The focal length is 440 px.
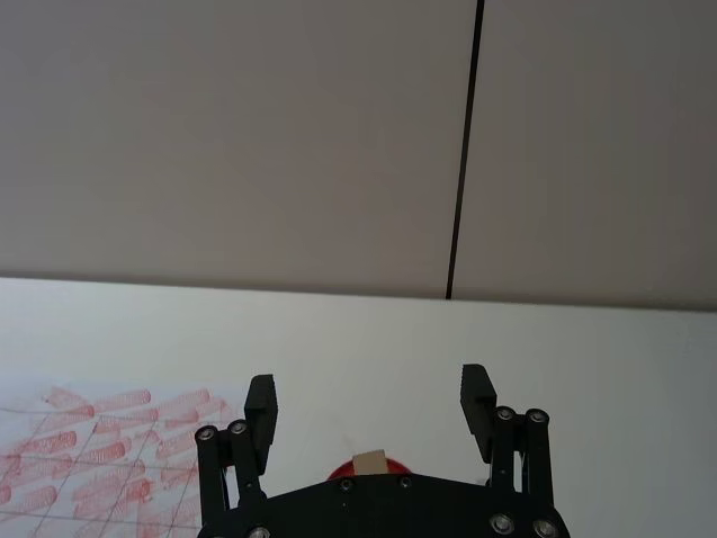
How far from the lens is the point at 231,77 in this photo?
331mm

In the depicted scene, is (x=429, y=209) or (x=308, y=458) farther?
(x=429, y=209)

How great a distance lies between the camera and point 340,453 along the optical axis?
283 mm

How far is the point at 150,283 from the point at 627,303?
463 millimetres

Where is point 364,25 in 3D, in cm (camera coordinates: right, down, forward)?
(0.4, -16.7, 30.2)

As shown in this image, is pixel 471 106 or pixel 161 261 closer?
pixel 471 106

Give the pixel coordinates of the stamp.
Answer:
(369, 460)

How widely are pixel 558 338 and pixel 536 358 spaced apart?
0.030 meters

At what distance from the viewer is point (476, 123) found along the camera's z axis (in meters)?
0.330

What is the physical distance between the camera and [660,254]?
37.2cm

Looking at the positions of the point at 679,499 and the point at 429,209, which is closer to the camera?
the point at 679,499

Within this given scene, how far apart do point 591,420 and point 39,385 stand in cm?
39.3

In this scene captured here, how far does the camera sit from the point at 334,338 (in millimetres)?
350

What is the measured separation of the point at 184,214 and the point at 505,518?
37.6 centimetres

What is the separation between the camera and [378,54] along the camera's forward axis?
0.310m

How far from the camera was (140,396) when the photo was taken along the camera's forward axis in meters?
0.313

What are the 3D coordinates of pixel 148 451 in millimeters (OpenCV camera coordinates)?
(-136, 118, 283)

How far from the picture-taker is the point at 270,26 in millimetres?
308
